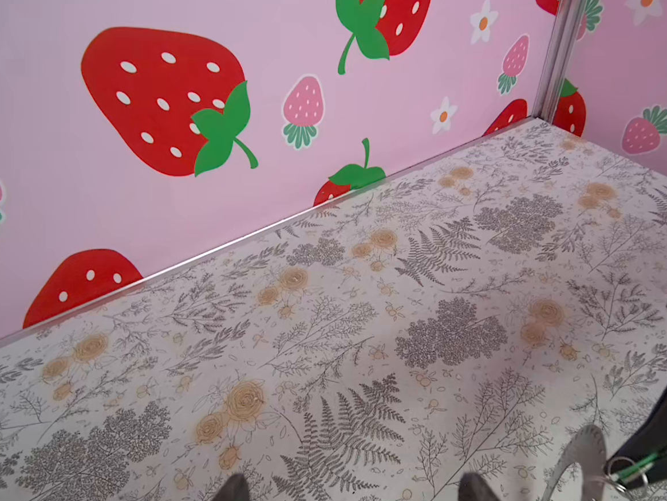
> How much farther from the camera is the spot at x=349, y=205 than the spot at x=288, y=34?
12.0 centimeters.
> Which is at a greater distance from the camera, the spot at x=308, y=296 or the spot at x=204, y=410?
The spot at x=308, y=296.
> For this image, determine the depth of the spot at x=368, y=380.
41.4 centimeters.
> Can you tell how far the spot at x=172, y=300 is from the camera?
53.2 centimeters.
> distance camera the spot at x=613, y=257
50.3 centimeters.
> The spot at x=204, y=410 from the spot at x=308, y=296, distance?
17.6 centimeters.
